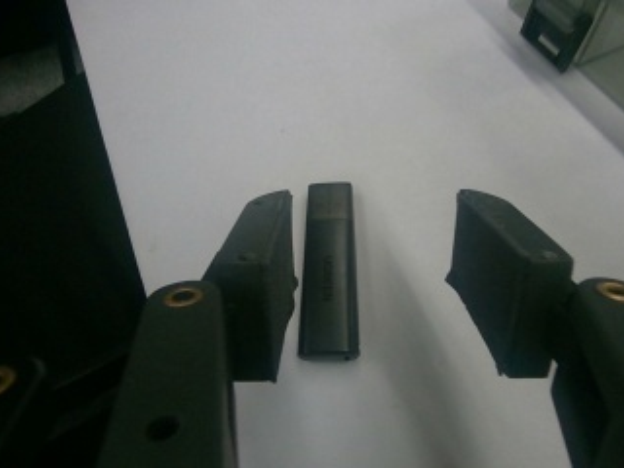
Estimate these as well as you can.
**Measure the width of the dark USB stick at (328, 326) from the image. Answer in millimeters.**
approx. 17 millimeters

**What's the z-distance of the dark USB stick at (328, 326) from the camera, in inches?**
approx. 5.0 inches

